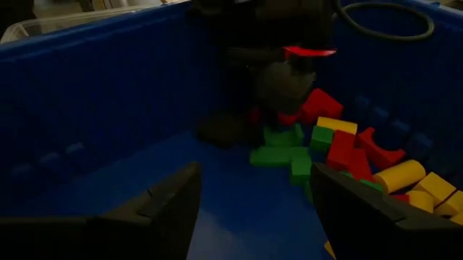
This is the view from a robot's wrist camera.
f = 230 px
If I poke the right side of the green block near (322, 133), as seen in the image, does it move closer to the yellow block near (406, 173)? Answer in JSON.

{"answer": "no"}

Suppose someone pokes the long red block near (385, 158) so it slides left in the picture; does it go toward the centre or away from the centre of the frame? Answer in JSON.

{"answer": "toward the centre"}

A bar sliding in from the left side of the image would reach which one last, the yellow block near (406, 173) or the green block near (322, 133)? Answer in JSON.

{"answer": "the yellow block"}

To slide the long red block near (385, 158) away from the centre of the photo, which side of it should I push, right or left? Answer in JSON.

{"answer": "left"}

Counting pixel rows from the top of the image, which of the yellow block near (406, 173) or the green block near (322, 133) has the higher row index? Answer in JSON.

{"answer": "the yellow block"}

